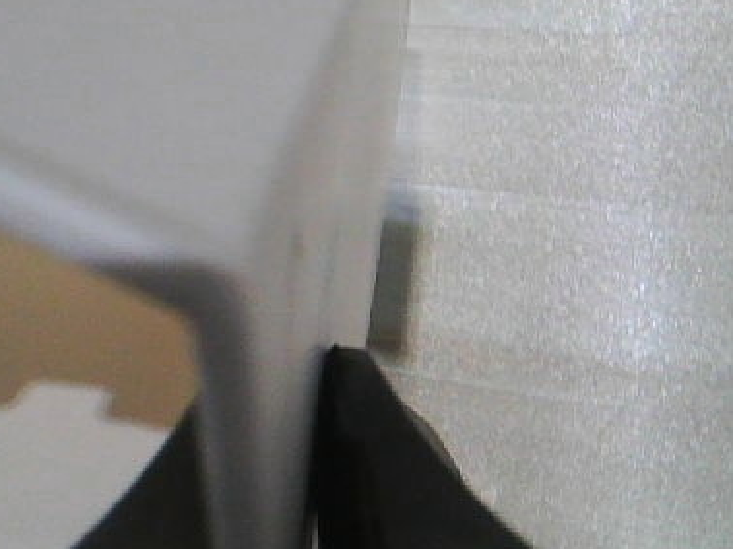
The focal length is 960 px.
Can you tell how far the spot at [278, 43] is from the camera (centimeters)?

9.3 cm.

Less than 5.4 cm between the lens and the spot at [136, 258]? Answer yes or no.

No.

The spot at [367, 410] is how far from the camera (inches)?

4.0 in.

